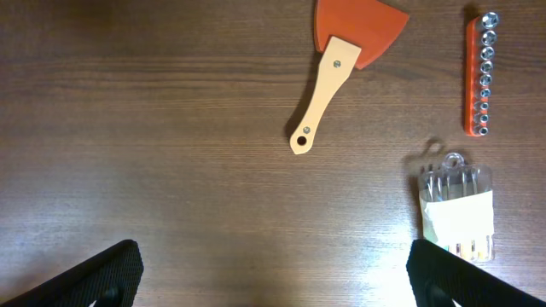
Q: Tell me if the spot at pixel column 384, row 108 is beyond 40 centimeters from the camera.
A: no
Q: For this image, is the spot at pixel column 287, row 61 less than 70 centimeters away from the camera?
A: yes
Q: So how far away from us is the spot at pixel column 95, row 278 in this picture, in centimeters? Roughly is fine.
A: 7 centimeters
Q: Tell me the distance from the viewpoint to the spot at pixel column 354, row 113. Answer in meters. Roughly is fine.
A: 0.31 meters
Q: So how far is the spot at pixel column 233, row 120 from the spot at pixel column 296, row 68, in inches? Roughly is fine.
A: 4 inches
